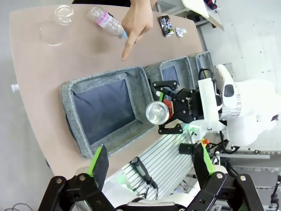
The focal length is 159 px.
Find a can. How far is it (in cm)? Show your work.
Location: (156, 112)
Edges: (155, 101), (159, 124)
Apparent span = √((159 − 155)² + (124 − 101)²) = 23 px
Physical span ≈ 4.9 cm
Distance = focal length × physical span / apparent span = 159 × 4.9 / 23 = 33.9 cm
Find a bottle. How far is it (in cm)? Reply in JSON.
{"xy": [106, 20], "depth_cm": 46.7}
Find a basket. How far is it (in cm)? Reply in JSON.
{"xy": [68, 94], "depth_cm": 34.2}
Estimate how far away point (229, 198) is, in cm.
8.5
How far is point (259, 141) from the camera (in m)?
3.165
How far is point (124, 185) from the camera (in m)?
0.697
